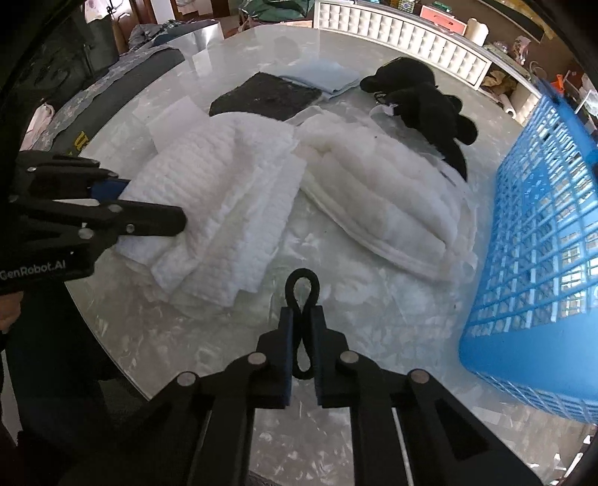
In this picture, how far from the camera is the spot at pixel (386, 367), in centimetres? In this image, the depth of the spot at pixel (386, 367) is roughly 10.7 centimetres.
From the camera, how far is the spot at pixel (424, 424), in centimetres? Measured from the camera, the spot at pixel (424, 424) is 4.0 centimetres away.
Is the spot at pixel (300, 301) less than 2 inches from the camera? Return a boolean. false
